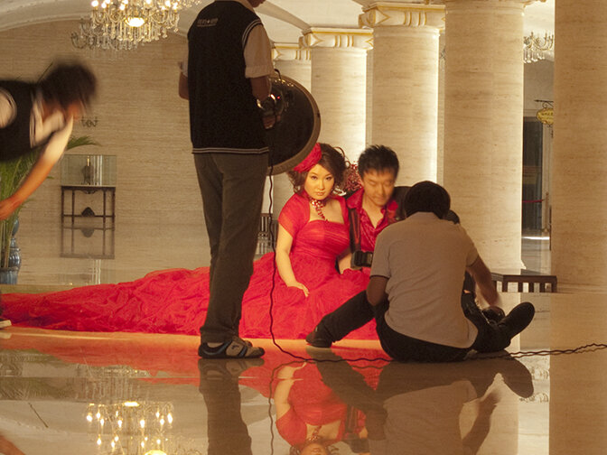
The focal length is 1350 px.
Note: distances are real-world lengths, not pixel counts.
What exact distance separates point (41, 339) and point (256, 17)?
84.0 inches

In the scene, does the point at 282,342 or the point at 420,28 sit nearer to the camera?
the point at 282,342

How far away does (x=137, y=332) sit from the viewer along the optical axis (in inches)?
292

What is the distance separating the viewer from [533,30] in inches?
1202

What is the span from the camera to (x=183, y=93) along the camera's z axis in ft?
20.8

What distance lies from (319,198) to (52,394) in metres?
2.77

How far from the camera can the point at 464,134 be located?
19.0 meters

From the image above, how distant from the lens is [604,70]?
1535 cm

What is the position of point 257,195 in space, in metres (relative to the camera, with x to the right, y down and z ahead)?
(-0.20, -0.14, 6.12)

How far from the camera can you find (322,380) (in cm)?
561

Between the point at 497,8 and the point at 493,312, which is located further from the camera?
the point at 497,8

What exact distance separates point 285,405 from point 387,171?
110 inches

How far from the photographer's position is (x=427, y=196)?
605 centimetres

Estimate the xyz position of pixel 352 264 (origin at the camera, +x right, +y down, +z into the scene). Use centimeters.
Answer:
(28, 21, 755)

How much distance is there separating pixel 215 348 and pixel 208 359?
0.06 meters

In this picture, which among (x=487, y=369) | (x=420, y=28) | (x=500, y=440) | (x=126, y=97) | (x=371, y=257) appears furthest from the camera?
(x=126, y=97)

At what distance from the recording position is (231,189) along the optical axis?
6.06m

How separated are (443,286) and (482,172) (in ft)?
43.5

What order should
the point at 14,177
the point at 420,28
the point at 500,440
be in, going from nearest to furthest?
the point at 500,440 → the point at 14,177 → the point at 420,28

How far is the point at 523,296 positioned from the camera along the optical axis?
12061mm

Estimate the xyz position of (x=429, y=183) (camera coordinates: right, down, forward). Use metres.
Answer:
(0.58, -0.20, 6.20)

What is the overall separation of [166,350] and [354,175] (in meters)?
2.06

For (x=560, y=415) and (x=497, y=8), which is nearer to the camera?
(x=560, y=415)
